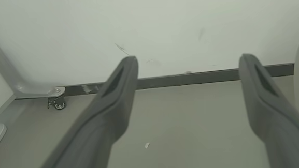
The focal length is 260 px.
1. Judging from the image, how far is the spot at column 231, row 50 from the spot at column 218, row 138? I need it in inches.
Roughly 10.0 in.
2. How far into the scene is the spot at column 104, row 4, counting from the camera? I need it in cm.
It's roughly 72.4 cm from the lens.
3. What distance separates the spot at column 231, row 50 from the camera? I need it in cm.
It's roughly 73.6 cm from the lens.
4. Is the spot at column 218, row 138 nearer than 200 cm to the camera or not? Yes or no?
yes
